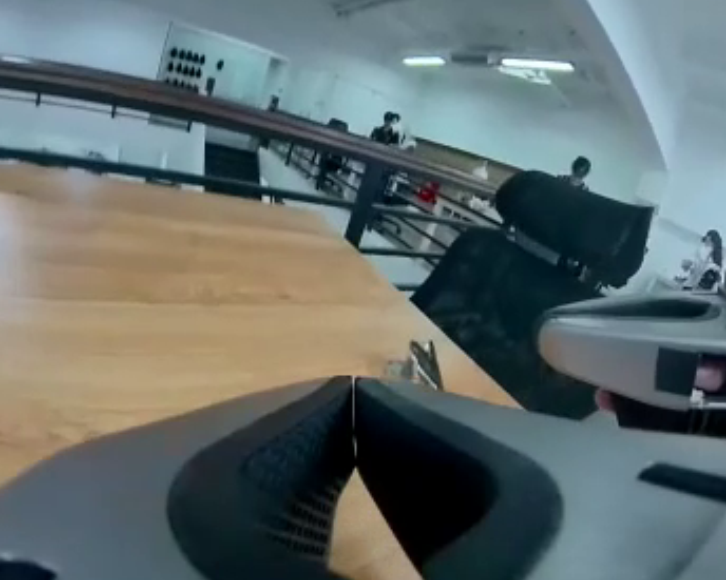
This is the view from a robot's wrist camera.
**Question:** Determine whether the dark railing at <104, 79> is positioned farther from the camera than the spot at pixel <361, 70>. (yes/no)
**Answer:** no

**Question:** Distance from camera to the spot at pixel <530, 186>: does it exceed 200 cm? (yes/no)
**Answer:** no

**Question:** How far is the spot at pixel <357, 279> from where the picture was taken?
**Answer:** The depth is 62.4 cm.

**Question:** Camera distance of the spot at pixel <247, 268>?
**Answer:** Roughly 50.7 cm from the viewpoint.

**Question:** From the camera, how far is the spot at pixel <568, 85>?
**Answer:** Maybe 388.0 cm.

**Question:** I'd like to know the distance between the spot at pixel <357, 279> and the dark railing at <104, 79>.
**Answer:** Best guess: 78.8 cm.

